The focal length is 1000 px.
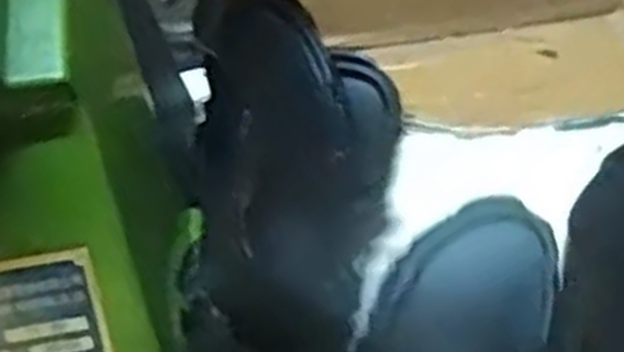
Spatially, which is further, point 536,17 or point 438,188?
point 536,17

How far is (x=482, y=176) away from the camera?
62.3 centimetres

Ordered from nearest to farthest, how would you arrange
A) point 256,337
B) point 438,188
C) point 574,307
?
point 256,337 → point 574,307 → point 438,188

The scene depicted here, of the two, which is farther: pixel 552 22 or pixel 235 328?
pixel 552 22

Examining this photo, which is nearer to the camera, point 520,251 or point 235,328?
point 235,328

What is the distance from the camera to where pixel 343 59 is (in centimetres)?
65.6

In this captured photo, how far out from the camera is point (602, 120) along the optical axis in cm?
63.4

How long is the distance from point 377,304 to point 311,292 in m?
0.100

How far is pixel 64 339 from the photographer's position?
47.7cm

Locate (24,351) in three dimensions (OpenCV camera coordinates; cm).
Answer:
(-13.2, 8.1, 47.6)

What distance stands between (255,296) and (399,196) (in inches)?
7.53

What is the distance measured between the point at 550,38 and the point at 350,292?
0.947ft

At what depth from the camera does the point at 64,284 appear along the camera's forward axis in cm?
46.7

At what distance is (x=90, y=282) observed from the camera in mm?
466

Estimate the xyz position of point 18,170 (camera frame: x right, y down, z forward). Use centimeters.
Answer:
(-12.8, -0.2, 45.1)

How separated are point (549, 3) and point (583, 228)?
21.2 cm

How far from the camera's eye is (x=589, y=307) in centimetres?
51.3

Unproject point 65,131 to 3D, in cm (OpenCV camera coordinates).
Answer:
(-10.7, -2.0, 44.9)

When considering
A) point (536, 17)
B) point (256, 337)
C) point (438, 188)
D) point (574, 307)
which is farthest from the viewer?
point (536, 17)

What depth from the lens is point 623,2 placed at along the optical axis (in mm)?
693

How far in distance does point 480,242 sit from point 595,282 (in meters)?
0.068

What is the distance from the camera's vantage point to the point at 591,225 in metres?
0.541

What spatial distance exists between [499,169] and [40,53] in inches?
11.95
